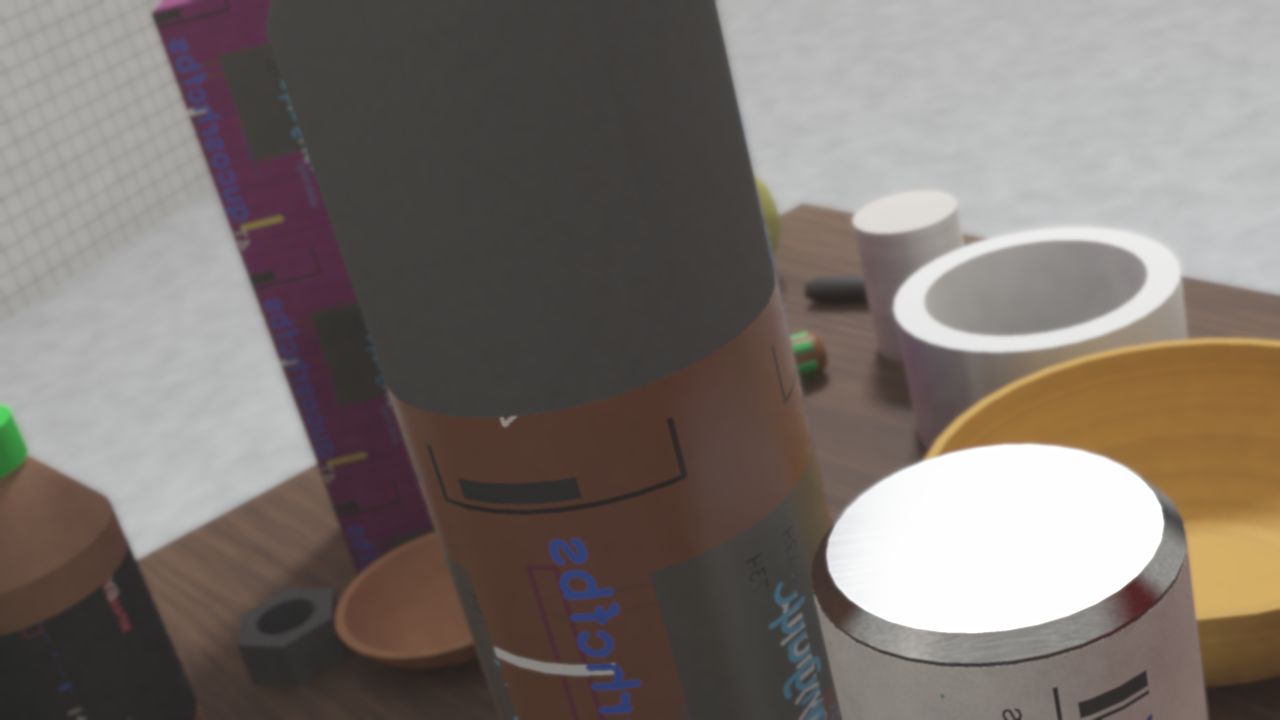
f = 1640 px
Query: Depth of point (454,613) from the viewer, in inches?
Result: roughly 21.6in
Query: Depth of point (776,359) from the viewer, in inches?
Result: roughly 13.6in
Query: Depth of point (801,249) from the viewer, in inches?
Result: roughly 30.4in
Query: Depth of point (97,509) from the viewer, in inches?
Result: roughly 18.9in
